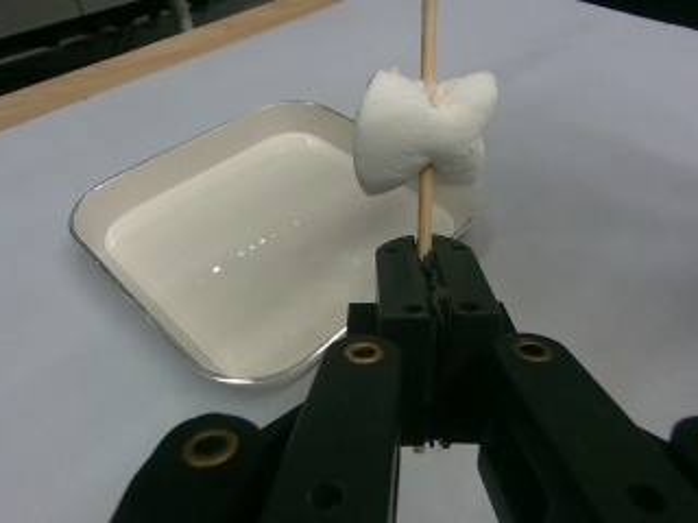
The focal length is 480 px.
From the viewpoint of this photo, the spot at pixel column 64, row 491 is 0.160 metres away.
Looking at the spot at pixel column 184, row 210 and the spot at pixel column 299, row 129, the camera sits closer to the spot at pixel column 184, row 210.
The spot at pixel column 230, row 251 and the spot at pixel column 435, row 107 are 0.148 metres apart.
